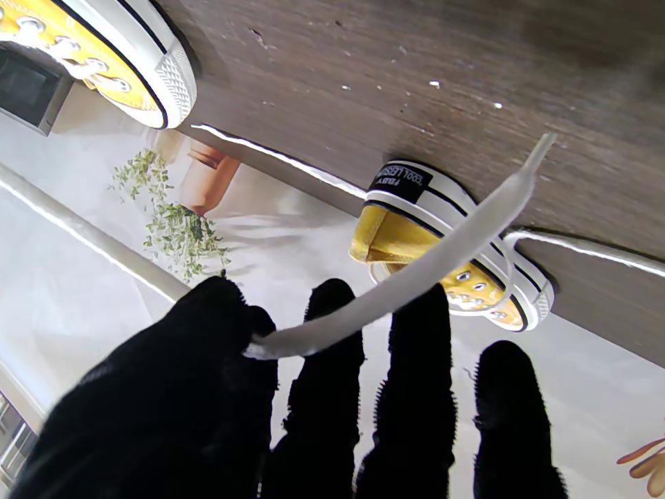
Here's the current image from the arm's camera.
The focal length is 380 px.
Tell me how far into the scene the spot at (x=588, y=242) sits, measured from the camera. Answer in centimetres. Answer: Depth: 20.5 cm.
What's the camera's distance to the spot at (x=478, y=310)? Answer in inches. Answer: Depth: 11.1 in.
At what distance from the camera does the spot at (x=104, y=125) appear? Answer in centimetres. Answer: 65.1 cm.
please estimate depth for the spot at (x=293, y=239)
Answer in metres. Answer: Maybe 0.522 m.
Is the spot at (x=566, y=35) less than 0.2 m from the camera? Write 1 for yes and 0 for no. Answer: 1
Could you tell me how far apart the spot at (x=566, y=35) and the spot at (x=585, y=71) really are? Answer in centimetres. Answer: About 1.3 cm.
